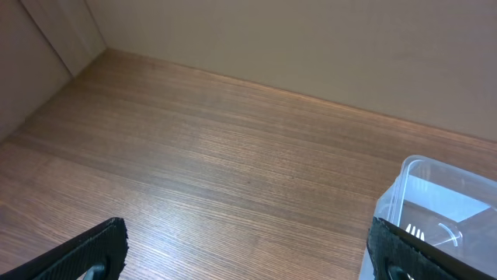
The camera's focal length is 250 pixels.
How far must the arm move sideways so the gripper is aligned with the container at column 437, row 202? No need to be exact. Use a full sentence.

Compared with the fingertips, the container at column 437, row 202 sits off to the side by 250 mm right.

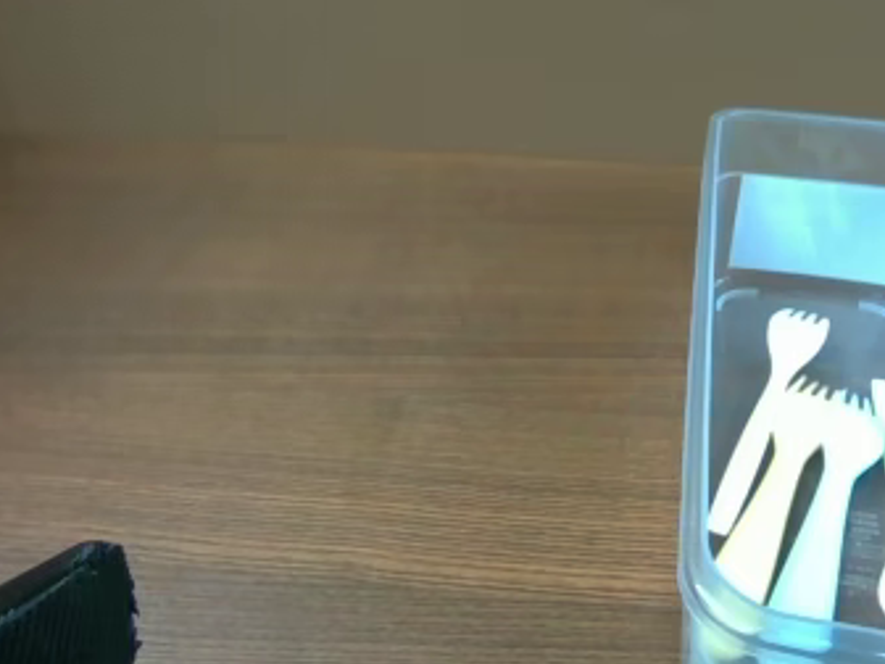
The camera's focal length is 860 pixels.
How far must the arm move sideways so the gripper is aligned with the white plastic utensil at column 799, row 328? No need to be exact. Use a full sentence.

Compared with the fingertips, the white plastic utensil at column 799, row 328 sits off to the side by 129 mm right.

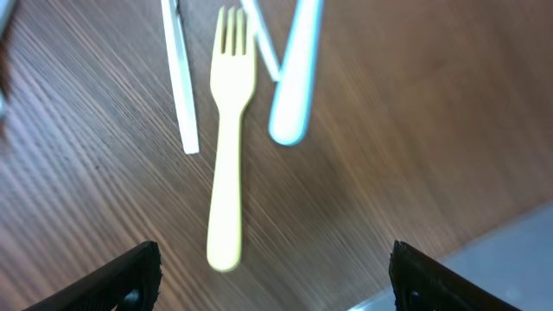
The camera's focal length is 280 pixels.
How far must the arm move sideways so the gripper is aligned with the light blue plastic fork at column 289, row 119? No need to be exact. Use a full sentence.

Compared with the fingertips, the light blue plastic fork at column 289, row 119 sits off to the side by 8 mm right.

